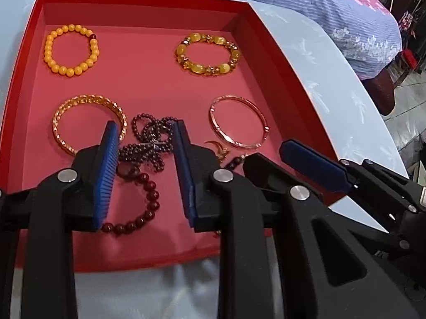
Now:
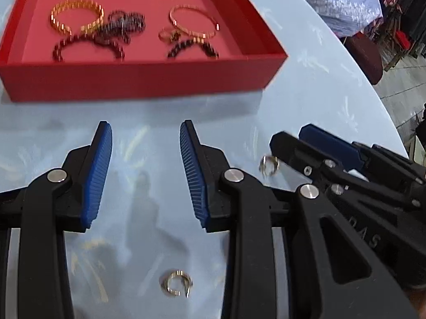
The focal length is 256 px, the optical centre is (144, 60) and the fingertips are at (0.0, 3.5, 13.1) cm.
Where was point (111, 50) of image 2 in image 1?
[139, 184]
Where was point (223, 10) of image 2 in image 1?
[269, 94]
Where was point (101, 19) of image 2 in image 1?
[123, 131]
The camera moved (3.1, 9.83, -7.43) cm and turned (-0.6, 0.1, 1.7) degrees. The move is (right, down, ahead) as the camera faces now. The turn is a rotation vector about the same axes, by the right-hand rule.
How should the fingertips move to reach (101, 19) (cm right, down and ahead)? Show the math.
Same point in image 1: (123, 131)
Lens distortion: small
Without the rotation = (123, 131) rotated by (0.6, -0.1, -1.7) degrees = (125, 129)
Disparity in y = 129 - 19 = 110 px
Pixels from centre = 129 - 60 = 69 px
Depth = (focal length * move down - pixels from centre * move ahead) / disparity = (256 * 9.83 - 69 * (-7.43)) / 110 = (2516.48 - (-512.67)) / 110 = 3029.15 / 110 = 27.5 cm
Right of the camera ≈ -4.8 cm
Down from the camera ≈ -4.6 cm
From the fingertips = (right, down, depth) - fingertips = (-4.8, -4.6, 27.5) - (0.0, 3.5, 13.1) = (-4.8, -8.1, 14.4) cm
Between the fingers? no
